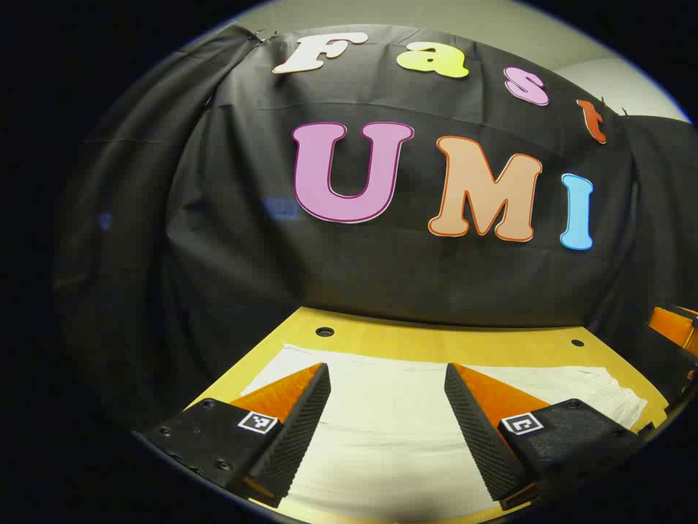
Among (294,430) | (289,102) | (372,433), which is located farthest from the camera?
(289,102)

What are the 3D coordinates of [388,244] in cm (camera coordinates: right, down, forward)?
(9.2, -4.6, 53.7)

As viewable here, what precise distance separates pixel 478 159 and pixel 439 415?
593 millimetres

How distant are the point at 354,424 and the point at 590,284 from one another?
73.1 cm

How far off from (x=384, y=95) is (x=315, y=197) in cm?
35.3

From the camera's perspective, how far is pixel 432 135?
44.7 cm

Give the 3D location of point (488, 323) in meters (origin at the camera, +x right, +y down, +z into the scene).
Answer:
(0.372, 0.192, 0.529)

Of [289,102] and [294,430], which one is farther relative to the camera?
[289,102]

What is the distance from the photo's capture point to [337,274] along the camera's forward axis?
1.920 ft

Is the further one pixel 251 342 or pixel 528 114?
pixel 251 342

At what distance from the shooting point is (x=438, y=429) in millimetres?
230

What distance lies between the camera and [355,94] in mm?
460

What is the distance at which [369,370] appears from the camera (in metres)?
0.38

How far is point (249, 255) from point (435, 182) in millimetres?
535

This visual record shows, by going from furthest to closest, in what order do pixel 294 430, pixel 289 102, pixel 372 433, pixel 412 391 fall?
pixel 289 102, pixel 412 391, pixel 372 433, pixel 294 430

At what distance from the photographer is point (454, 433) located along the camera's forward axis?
0.21 meters

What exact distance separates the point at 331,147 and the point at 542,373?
0.76 metres

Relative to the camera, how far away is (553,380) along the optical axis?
0.27m

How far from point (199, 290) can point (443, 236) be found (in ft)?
2.50

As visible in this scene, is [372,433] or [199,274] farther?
[199,274]

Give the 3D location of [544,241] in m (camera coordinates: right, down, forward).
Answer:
(0.488, -0.065, 0.432)

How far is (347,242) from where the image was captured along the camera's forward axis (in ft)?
1.83

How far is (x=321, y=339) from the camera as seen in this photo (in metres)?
0.49
